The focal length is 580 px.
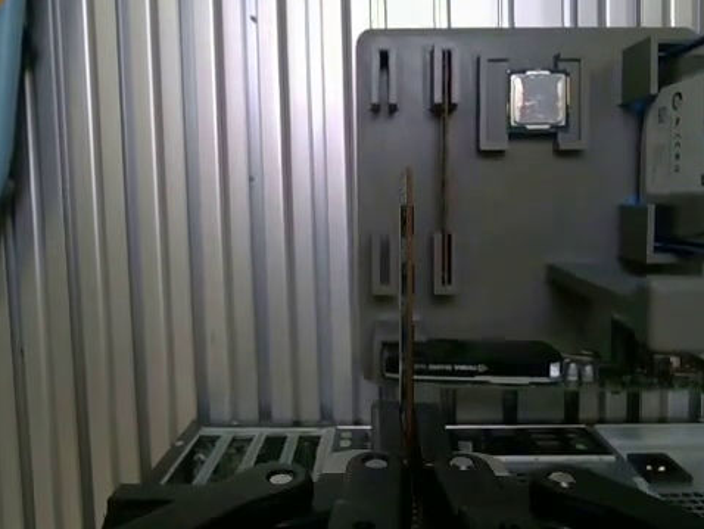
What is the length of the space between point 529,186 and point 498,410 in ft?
0.47

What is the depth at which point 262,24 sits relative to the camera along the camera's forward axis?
35.2 cm

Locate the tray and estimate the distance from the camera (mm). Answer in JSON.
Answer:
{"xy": [525, 265], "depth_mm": 356}

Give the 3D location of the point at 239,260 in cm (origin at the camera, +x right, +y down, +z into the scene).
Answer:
(-7.0, -0.3, 36.6)

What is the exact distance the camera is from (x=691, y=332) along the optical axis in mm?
220

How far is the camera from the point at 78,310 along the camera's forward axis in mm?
376

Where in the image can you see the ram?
(405, 292)

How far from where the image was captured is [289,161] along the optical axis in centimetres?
35.9

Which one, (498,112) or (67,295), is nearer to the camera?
(498,112)

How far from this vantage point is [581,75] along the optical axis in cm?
33.3

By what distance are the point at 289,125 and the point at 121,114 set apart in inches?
4.12

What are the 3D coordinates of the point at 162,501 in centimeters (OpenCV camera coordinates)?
(-7.8, 9.7, 24.4)

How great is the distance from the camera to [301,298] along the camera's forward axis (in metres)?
0.37

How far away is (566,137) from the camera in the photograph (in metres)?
0.34

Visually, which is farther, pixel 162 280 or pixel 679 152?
pixel 162 280

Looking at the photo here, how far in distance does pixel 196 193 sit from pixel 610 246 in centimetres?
25.8

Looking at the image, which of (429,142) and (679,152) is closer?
(679,152)

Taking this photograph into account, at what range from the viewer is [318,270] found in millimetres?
366

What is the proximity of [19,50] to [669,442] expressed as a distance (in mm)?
455
